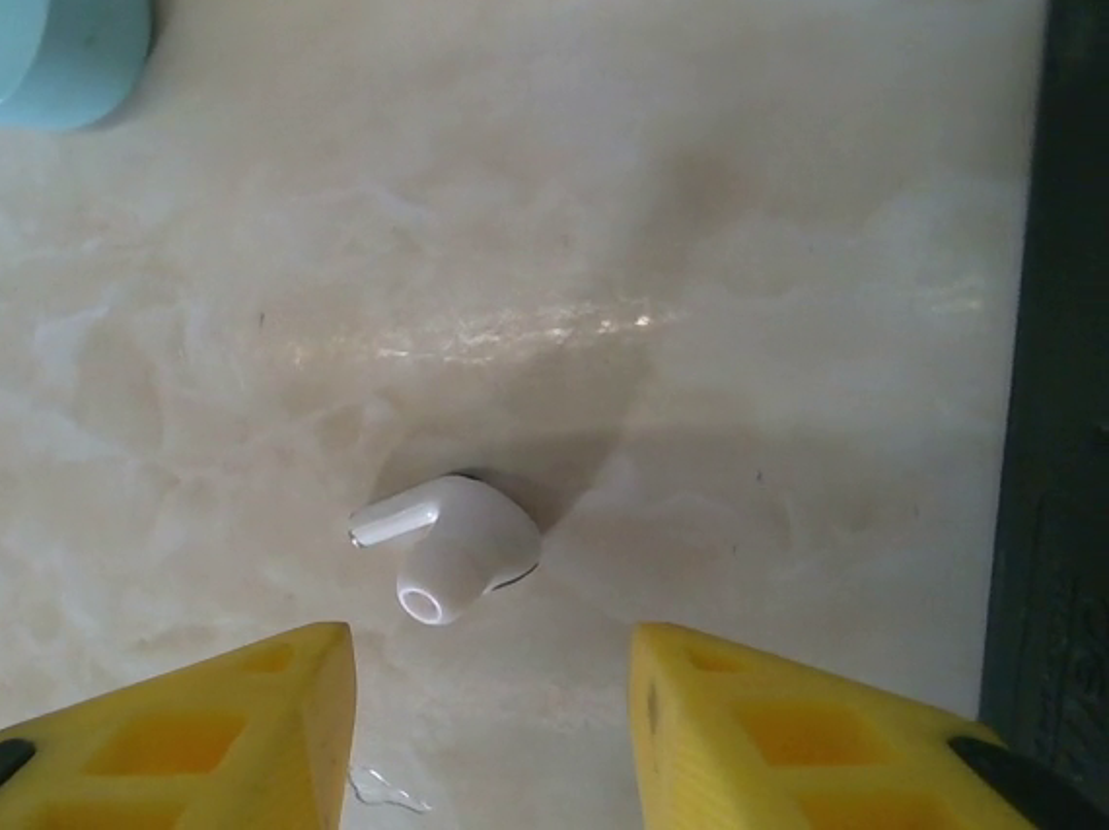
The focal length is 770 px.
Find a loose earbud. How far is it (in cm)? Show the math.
Position in the image: (448, 549)
Edges: (399, 570), (511, 499)
Span in pixels = √((511 − 399)² + (570 − 499)²) = 133 px
Actual span ≈ 2.0 cm
Depth = focal length × actual span / span in pixels = 770 × 2.0 / 133 = 11.6 cm
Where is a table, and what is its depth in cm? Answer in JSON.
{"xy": [740, 189], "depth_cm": 10.2}
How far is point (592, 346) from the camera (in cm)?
11.2
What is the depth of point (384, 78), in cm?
11.7
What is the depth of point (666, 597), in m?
0.114
